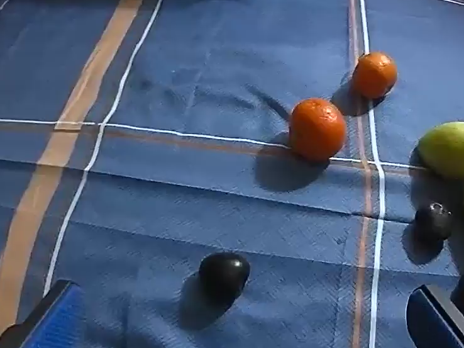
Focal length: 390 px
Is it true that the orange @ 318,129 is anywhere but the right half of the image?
no

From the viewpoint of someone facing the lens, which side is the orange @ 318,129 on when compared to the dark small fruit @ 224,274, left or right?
left

